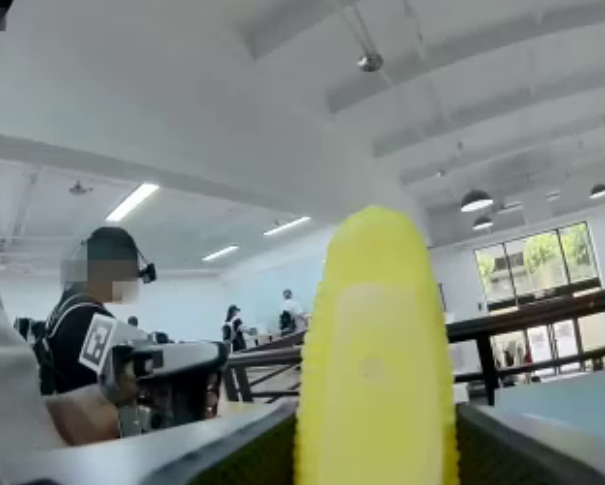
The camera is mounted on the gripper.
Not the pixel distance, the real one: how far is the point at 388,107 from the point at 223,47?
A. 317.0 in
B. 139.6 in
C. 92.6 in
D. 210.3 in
C
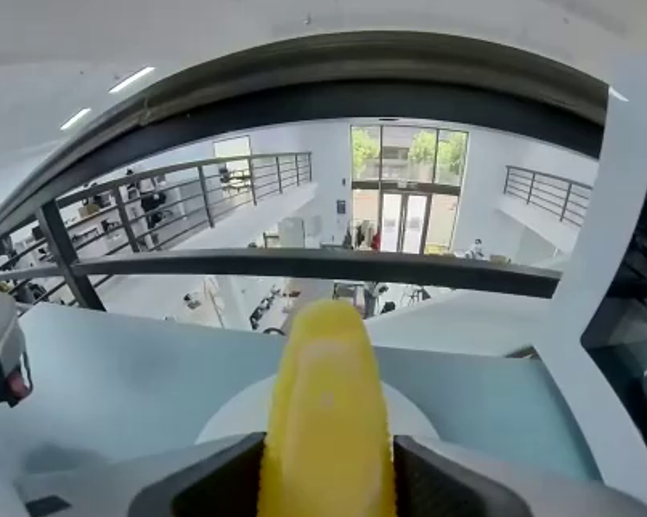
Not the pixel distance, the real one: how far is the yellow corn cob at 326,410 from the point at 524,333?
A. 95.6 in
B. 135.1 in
A
